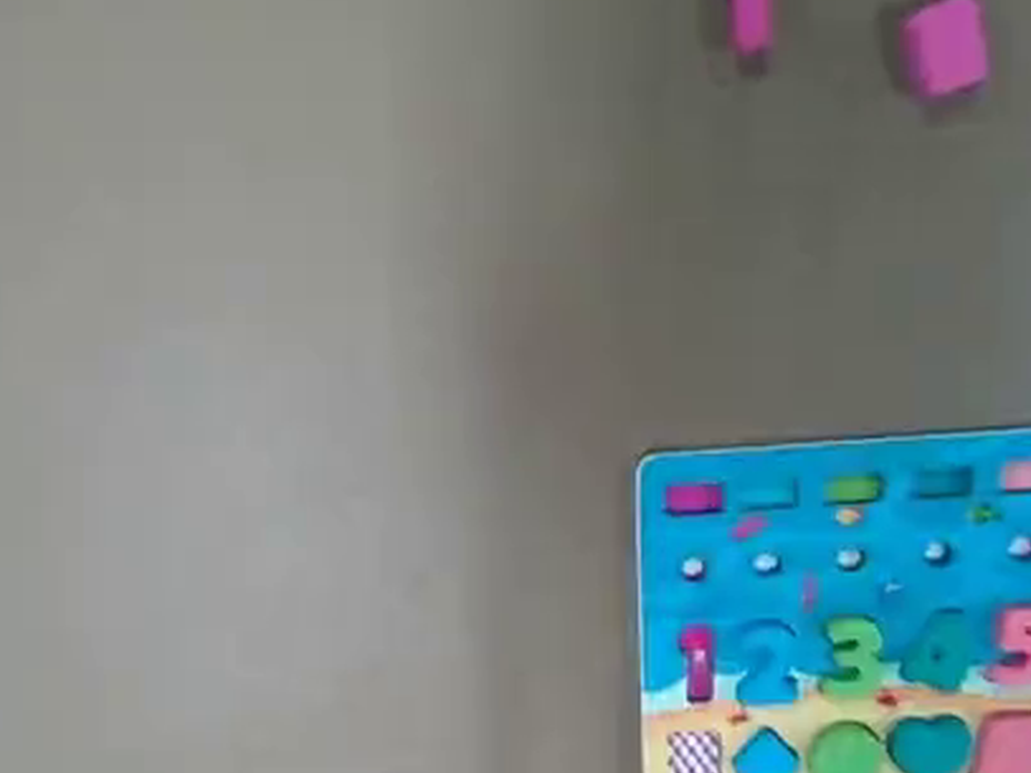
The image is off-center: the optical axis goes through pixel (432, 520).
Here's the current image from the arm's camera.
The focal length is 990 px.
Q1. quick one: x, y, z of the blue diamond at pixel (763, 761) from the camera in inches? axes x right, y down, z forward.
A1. [6.2, 4.5, 18.4]

